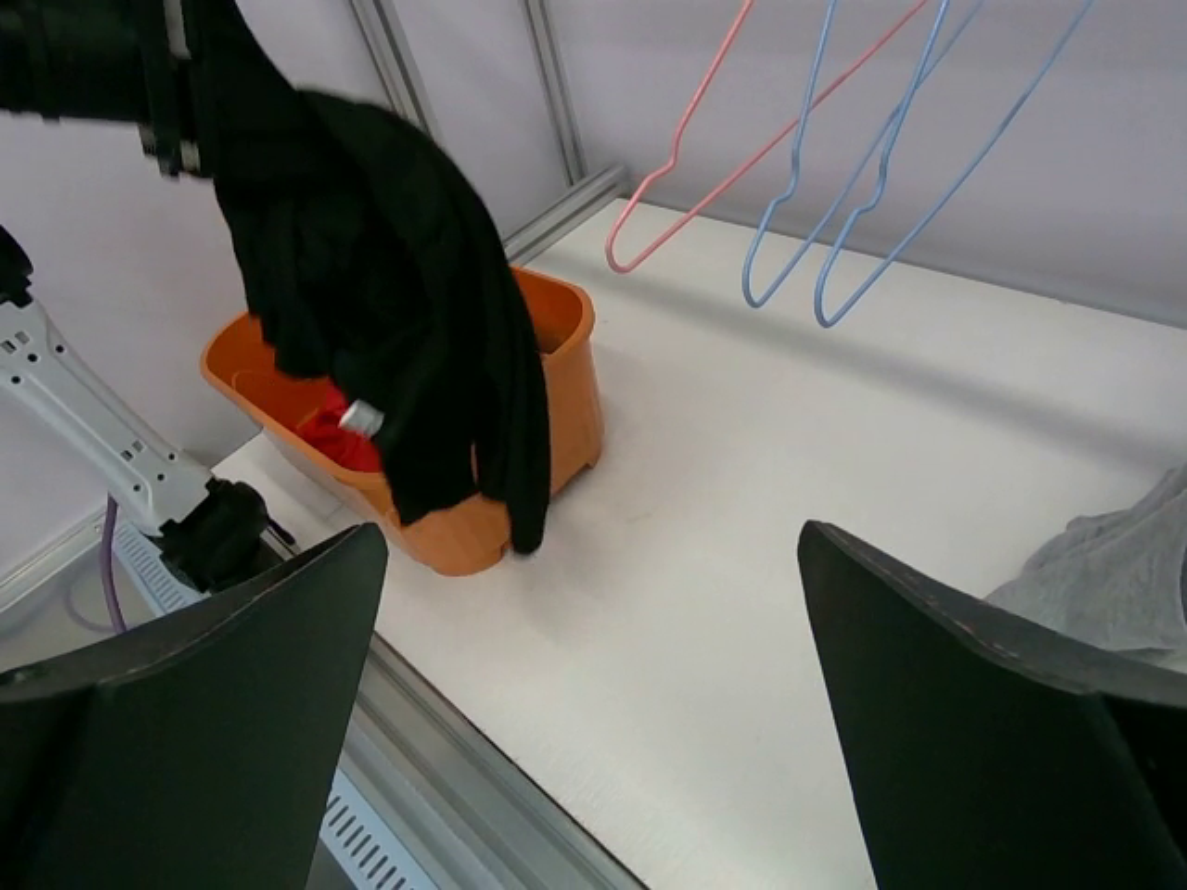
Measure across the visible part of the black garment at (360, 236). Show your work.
True size ~ 22.9 cm
Endpoints: (304, 92), (463, 500)
Apparent size = sqrt((463 - 304)**2 + (500 - 92)**2) = 438 px
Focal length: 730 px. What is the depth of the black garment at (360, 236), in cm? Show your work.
Distance from the camera = focal length * true size / apparent size = 730 * 22.9 / 438 = 38.2 cm
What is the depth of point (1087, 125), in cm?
67.1
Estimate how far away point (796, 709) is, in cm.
52.8
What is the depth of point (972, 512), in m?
0.609
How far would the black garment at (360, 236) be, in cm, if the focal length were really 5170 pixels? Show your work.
Distance from the camera = focal length * true size / apparent size = 5170 * 22.9 / 438 = 270.3 cm
